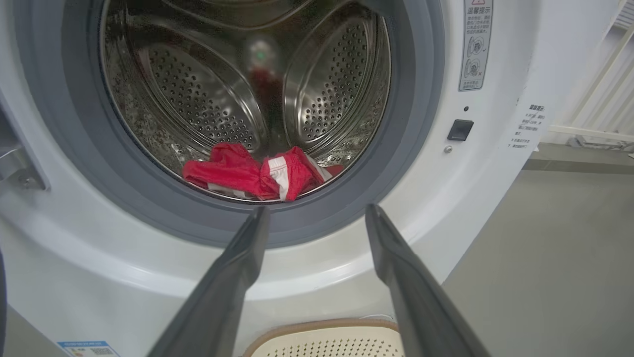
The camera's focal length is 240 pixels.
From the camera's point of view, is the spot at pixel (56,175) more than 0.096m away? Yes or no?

Yes

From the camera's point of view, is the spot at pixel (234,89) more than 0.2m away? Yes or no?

Yes

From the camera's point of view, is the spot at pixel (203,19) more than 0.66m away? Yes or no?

No

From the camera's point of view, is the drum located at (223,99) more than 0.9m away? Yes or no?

No

